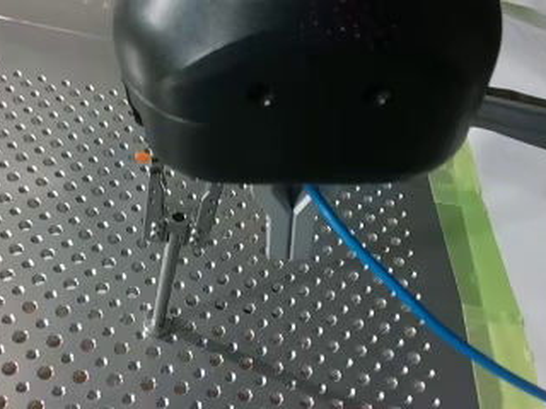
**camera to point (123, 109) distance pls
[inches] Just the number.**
17

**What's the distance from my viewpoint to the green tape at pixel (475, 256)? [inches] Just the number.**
17

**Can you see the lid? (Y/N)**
N

